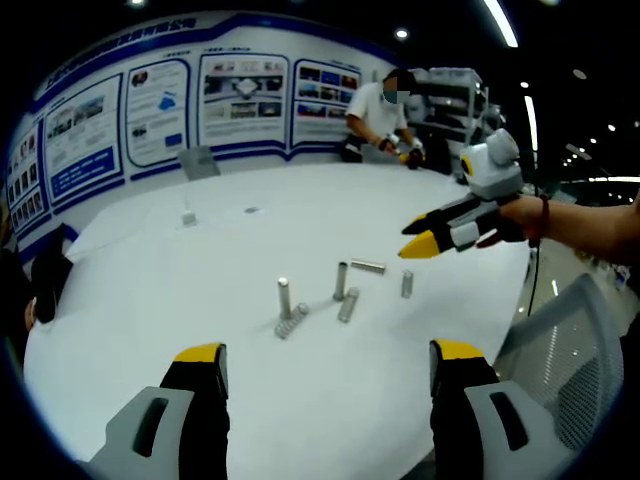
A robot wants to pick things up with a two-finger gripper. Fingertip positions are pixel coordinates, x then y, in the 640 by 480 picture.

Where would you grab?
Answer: [[367, 259], [387, 277]]

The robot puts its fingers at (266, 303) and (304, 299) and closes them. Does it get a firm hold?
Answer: Yes

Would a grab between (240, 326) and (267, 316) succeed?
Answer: No

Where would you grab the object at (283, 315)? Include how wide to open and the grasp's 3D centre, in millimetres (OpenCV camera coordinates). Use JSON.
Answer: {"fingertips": [[274, 295], [296, 306]], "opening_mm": 33, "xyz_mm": [-47, 66, 241]}

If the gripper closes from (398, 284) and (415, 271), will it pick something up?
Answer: No

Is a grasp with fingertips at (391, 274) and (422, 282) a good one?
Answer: Yes

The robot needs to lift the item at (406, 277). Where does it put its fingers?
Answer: [[391, 277], [422, 288]]

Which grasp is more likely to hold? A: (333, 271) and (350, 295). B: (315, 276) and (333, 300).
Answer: A

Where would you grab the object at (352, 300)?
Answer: [[320, 285], [359, 283]]

